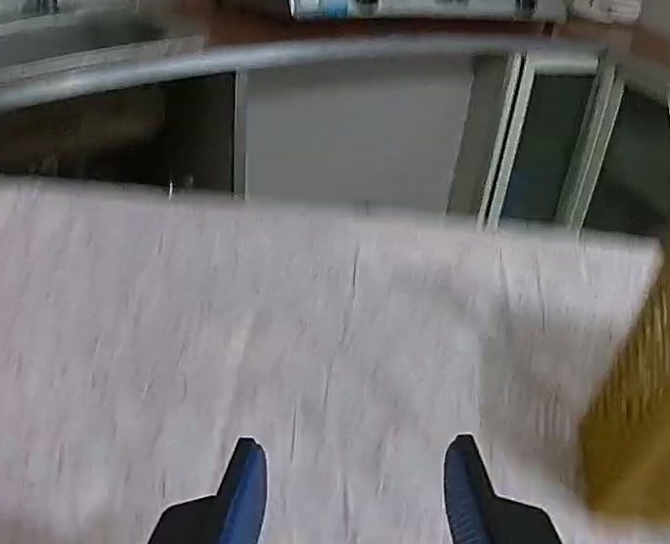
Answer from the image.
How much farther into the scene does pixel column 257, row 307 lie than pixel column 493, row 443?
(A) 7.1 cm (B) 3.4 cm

A

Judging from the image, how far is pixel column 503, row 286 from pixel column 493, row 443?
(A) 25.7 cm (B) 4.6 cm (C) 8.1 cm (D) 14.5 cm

D

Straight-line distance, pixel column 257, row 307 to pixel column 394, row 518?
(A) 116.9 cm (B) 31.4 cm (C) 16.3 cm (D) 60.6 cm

C

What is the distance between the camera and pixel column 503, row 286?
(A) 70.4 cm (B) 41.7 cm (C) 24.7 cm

B

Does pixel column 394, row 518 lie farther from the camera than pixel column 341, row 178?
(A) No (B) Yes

A

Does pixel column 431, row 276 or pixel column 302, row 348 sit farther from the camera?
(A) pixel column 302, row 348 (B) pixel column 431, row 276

B

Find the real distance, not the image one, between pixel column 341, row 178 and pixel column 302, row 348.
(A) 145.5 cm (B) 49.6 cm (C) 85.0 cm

C

